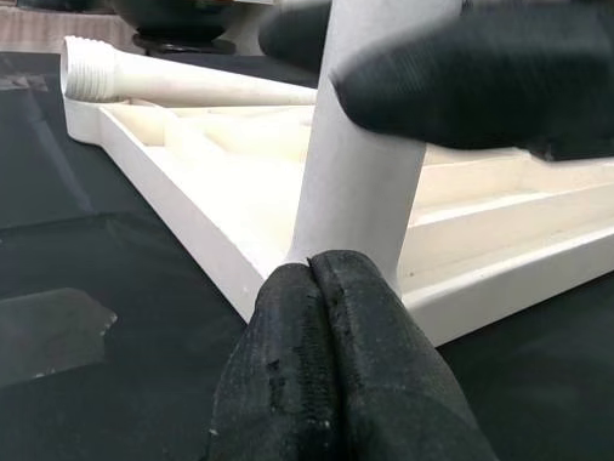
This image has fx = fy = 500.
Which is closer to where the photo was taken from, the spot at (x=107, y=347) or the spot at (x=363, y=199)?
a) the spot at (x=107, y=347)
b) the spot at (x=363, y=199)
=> b)
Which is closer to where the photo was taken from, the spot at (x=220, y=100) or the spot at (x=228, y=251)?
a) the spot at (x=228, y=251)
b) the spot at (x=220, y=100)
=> a)
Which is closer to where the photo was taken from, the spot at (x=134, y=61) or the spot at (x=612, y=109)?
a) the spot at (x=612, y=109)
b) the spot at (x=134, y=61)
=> a)
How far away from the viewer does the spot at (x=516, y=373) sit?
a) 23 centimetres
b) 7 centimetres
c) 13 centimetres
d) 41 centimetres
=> a)
